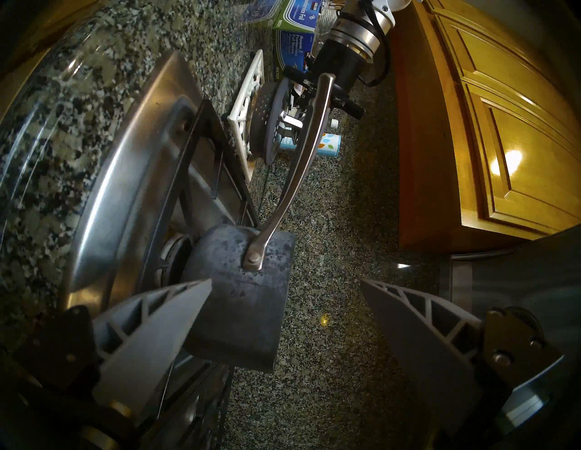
Find the real distance, not the image one, between the pot lid at column 267, row 123 and the white trivet at column 247, row 103. I need it in cm. Tell me briefly. Answer: I'd say 5.1 cm.
does the camera sit more than 11 cm from the stove at column 131, row 176
Return a boolean. Answer: true
How far is the white trivet at column 247, row 103 from me, looking through this camera in cm? Tell me briefly. Answer: Maybe 33.6 cm.
Depth reading at the pot lid at column 267, row 123 in cm? Tell me briefly. Answer: I'd say 32.4 cm.
camera to the spot at column 235, row 178 distance pls
I need it in cm. Tell me briefly. Answer: About 32.4 cm from the camera.
